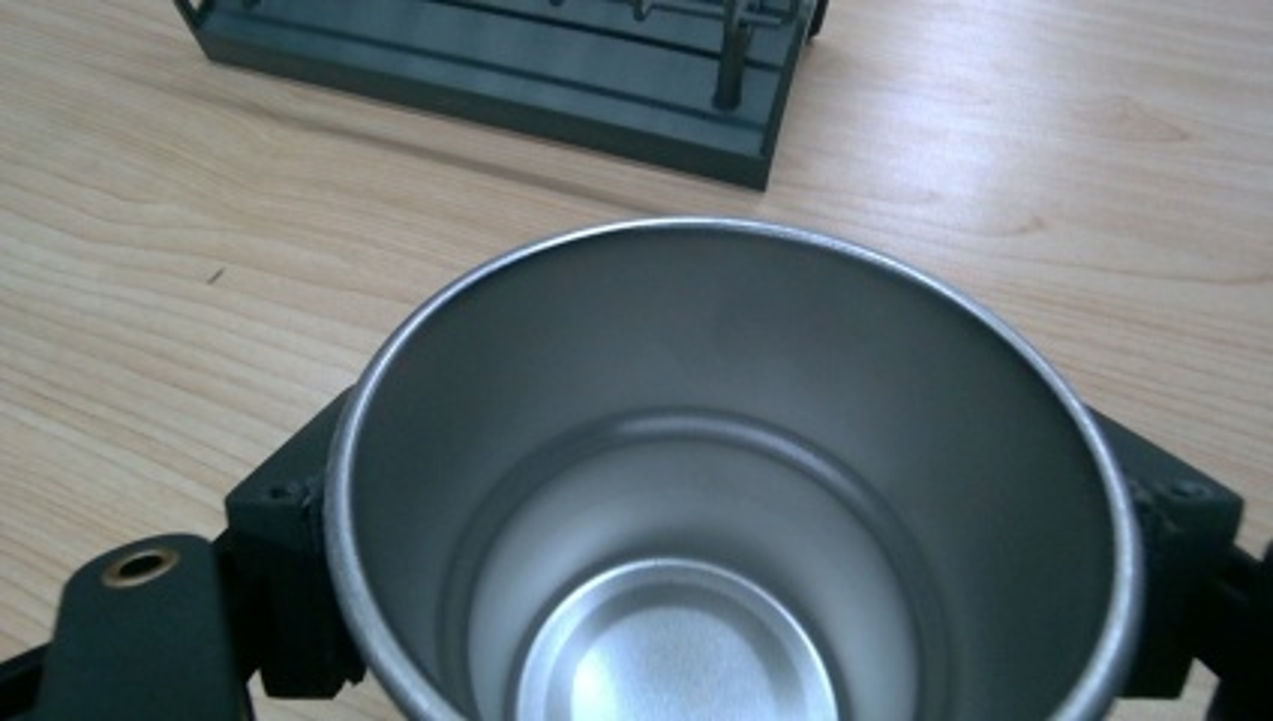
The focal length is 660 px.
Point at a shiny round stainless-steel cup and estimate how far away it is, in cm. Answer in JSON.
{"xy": [728, 491], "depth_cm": 10.7}
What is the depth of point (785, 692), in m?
0.10
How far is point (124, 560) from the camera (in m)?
0.06
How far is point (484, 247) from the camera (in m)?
0.20
